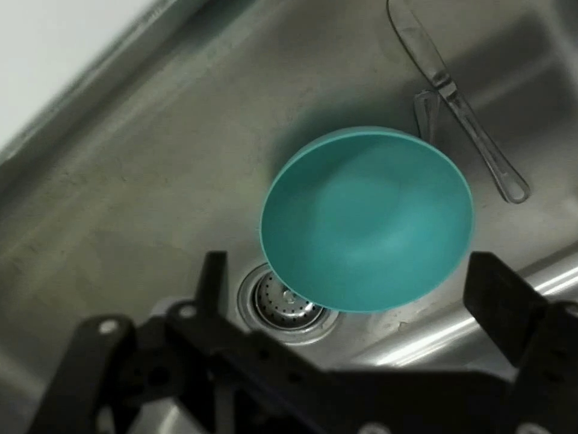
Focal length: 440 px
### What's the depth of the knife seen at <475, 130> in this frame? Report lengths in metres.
0.391

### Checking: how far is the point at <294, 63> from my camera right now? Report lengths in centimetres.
36.3

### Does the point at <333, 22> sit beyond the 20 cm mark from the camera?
yes

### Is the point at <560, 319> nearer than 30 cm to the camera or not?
yes

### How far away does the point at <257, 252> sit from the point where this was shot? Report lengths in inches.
17.8

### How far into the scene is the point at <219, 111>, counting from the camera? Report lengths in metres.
0.380

